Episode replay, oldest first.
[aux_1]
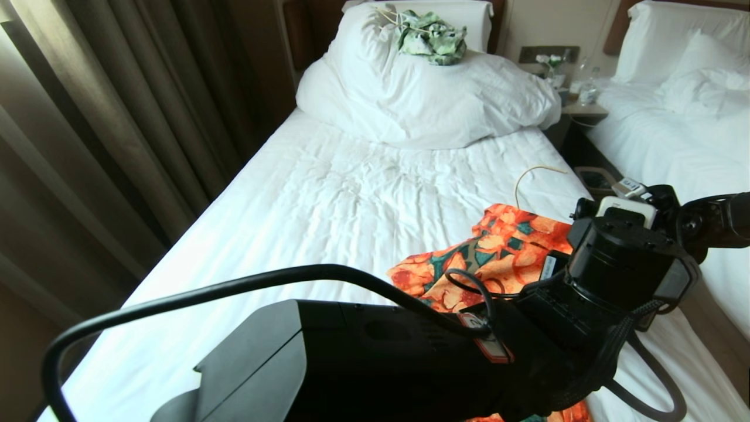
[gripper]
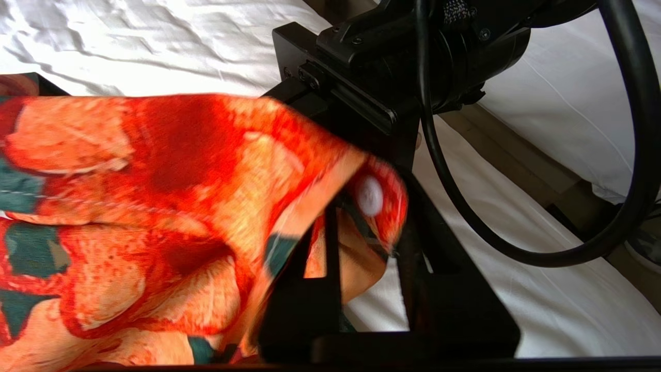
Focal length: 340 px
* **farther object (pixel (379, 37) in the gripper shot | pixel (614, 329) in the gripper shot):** pixel (614, 329) in the gripper shot
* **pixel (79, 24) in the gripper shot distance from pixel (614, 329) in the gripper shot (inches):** 28.8
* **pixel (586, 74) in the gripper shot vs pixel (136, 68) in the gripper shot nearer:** pixel (136, 68) in the gripper shot
